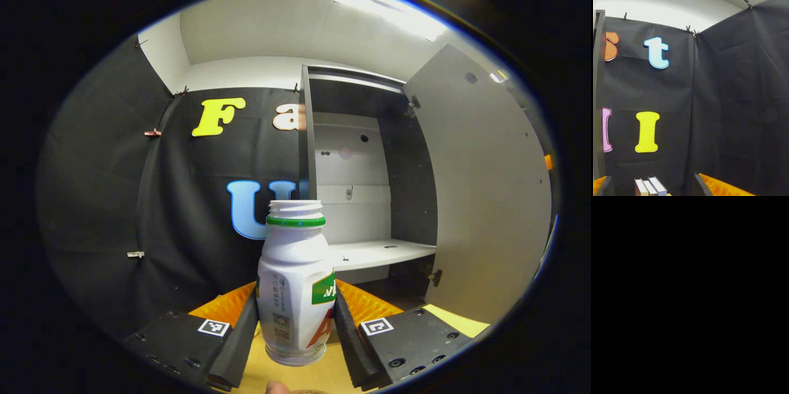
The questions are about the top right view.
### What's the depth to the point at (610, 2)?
roughly 988 mm

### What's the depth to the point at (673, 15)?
roughly 1346 mm

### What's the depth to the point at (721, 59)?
roughly 1076 mm

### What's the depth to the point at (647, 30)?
roughly 1152 mm

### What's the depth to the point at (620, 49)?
roughly 997 mm

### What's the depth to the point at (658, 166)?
roughly 1059 mm

